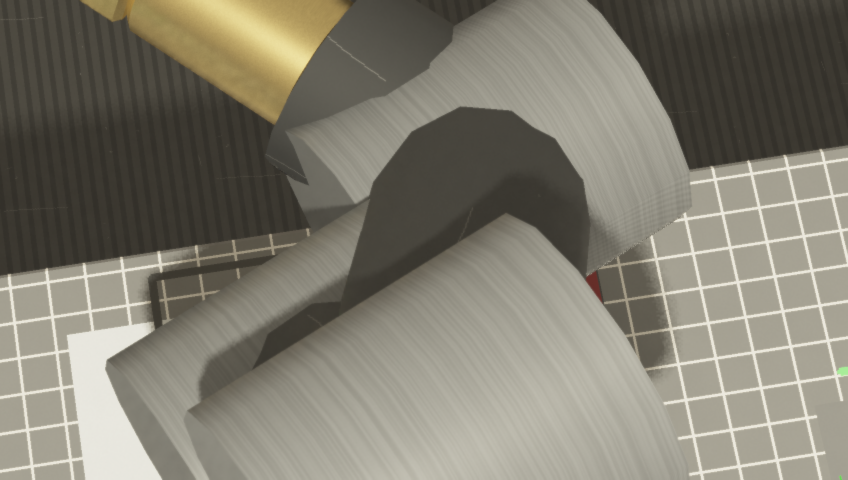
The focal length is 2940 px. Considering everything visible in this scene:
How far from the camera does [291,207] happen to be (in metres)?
2.254

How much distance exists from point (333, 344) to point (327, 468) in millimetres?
45

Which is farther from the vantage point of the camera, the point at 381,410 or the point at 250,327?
the point at 250,327

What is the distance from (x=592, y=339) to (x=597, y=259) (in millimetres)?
226

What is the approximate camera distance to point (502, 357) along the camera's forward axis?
842mm

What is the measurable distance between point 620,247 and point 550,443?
0.793 ft

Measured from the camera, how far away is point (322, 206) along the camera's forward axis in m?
1.079

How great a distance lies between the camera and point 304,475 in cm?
82.9

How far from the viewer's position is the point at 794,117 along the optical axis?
2.282m

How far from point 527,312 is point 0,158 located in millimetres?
1470

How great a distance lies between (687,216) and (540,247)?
1.244 feet

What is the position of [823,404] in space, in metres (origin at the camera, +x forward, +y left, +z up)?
(1.201, -0.163, -0.067)

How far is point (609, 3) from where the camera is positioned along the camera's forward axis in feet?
7.609

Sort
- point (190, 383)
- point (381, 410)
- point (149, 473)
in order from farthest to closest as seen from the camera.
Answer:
1. point (149, 473)
2. point (190, 383)
3. point (381, 410)

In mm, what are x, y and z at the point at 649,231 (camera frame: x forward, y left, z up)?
(1075, -82, 3)

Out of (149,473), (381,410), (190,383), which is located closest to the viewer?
(381,410)

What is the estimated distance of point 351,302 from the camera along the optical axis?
36.55 inches

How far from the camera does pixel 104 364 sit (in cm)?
120.8

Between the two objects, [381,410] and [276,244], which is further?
[276,244]

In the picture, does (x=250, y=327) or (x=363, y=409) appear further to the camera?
(x=250, y=327)

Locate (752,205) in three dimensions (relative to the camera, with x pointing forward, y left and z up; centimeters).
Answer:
(123.4, -13.8, 1.4)

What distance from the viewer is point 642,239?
108.8 centimetres

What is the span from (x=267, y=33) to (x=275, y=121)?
0.035 meters
